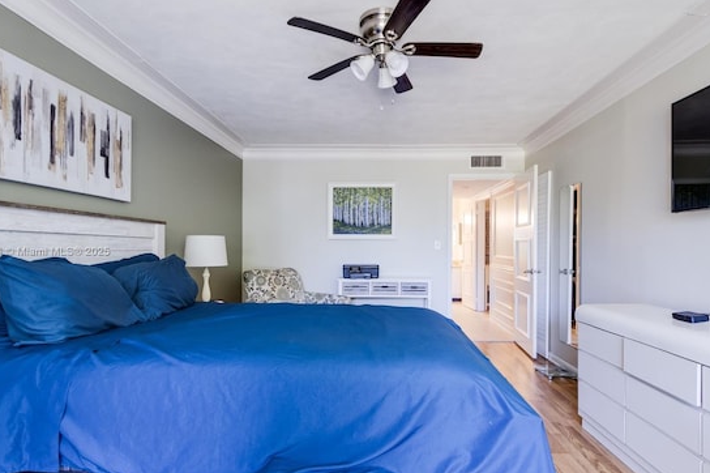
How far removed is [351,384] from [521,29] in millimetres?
2149

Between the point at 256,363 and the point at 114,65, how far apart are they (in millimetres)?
2317

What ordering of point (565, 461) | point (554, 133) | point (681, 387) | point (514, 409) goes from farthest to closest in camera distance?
point (554, 133), point (565, 461), point (681, 387), point (514, 409)

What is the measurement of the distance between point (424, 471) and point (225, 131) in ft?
12.5

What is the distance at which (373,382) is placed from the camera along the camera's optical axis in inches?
49.6

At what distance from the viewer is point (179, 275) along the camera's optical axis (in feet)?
8.13

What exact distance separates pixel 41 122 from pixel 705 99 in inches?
139

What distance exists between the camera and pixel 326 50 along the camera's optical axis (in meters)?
2.36

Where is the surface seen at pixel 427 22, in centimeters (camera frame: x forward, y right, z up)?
(208, 41, 119)

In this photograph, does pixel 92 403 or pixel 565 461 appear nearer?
pixel 92 403

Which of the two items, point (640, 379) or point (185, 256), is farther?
point (185, 256)

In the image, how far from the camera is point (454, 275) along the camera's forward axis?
857cm

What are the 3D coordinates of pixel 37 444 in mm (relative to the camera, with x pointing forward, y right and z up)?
(1260, -1124, -739)

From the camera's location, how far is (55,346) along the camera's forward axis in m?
1.39

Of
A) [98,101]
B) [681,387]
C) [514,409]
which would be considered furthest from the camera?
[98,101]

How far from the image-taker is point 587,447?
2103mm

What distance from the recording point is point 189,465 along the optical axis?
1.27 meters

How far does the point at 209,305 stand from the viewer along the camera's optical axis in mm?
2587

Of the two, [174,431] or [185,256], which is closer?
[174,431]

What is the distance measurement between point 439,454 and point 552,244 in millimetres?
3032

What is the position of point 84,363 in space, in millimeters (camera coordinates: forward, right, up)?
(1313, -989, -468)

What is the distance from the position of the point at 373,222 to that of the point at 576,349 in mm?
2589

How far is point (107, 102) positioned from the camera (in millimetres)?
2441
